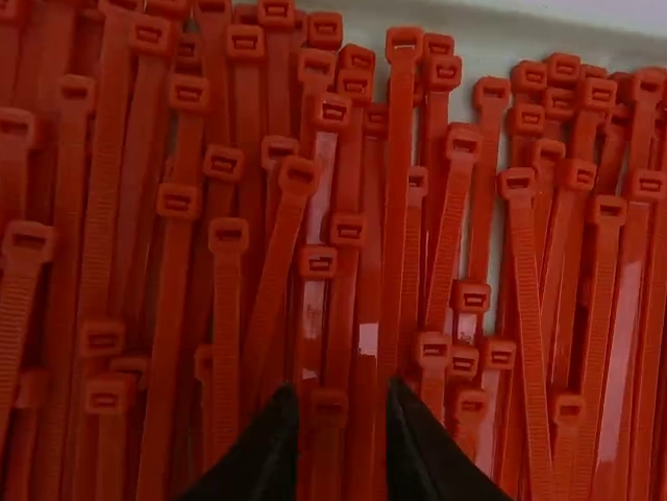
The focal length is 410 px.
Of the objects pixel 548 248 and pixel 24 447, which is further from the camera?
pixel 548 248

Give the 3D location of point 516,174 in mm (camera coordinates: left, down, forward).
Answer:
(-47, -22, 110)

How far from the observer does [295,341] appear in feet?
0.336

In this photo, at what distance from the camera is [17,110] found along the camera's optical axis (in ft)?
0.295

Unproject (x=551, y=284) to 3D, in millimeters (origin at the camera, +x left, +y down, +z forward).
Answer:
(-58, 8, 113)

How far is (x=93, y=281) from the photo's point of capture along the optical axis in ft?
0.307

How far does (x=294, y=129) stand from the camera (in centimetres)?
10.4

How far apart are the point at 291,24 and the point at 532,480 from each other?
0.445ft

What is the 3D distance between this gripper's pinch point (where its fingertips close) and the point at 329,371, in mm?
9

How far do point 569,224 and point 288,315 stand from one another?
0.268ft

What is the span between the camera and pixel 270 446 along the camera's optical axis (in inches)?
3.04

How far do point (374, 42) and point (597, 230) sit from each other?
81mm

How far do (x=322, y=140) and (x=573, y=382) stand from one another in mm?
96

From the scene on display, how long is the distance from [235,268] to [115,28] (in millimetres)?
64

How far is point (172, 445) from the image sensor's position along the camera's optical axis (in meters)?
0.097

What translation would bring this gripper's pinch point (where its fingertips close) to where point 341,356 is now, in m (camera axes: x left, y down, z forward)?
(0.001, -0.009, 0.007)

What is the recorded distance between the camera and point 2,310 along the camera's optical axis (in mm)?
88

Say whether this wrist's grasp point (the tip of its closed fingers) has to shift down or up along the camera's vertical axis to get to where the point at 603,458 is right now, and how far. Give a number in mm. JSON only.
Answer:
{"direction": "down", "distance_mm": 23}

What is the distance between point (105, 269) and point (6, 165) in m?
0.031

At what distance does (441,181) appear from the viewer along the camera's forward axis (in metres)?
0.109

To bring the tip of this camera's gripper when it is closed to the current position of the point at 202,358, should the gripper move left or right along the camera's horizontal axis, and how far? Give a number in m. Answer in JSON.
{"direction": "left", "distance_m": 0.034}

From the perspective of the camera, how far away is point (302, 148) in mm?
102

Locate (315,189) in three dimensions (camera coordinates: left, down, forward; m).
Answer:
(0.007, -0.016, 0.098)

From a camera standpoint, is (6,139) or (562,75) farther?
(562,75)
